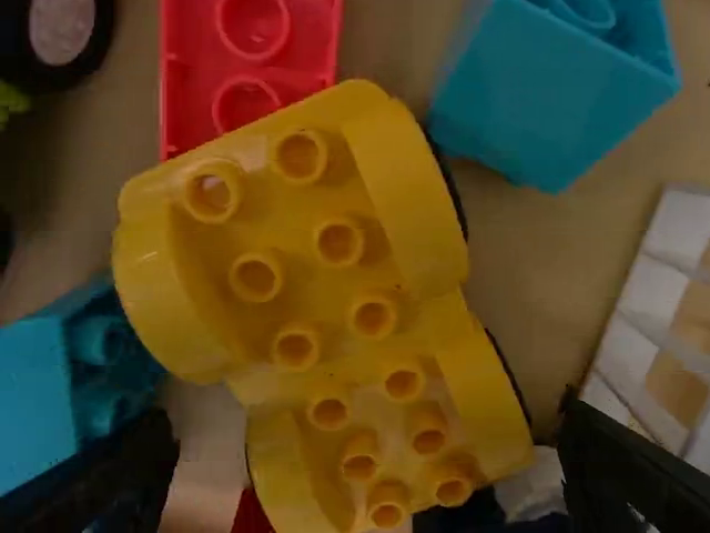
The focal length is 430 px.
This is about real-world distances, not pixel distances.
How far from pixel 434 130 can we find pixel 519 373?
71mm

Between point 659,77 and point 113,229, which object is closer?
point 659,77

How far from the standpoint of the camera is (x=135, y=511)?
0.267 feet

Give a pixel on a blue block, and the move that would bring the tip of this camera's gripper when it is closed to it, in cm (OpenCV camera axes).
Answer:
(549, 93), offset (3.3, -6.6, -1.7)

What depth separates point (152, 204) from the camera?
0.069 meters

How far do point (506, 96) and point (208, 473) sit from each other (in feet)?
0.406

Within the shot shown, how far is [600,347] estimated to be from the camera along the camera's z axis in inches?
4.40

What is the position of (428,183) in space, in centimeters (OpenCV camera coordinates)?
(0.9, -1.3, 6.3)

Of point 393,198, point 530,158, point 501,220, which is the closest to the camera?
point 393,198

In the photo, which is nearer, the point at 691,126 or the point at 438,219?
the point at 438,219

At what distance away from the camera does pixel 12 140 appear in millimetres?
96

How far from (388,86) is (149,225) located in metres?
0.059

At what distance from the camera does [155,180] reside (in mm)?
71

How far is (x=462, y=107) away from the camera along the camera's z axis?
82 mm

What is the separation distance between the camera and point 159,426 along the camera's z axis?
0.088 m

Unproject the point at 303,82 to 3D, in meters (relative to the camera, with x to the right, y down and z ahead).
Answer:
(-0.012, -0.036, 0.083)

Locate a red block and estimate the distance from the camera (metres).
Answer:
[250, 57], 0.080 metres

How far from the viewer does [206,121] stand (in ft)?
0.280

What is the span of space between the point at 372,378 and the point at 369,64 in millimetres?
67
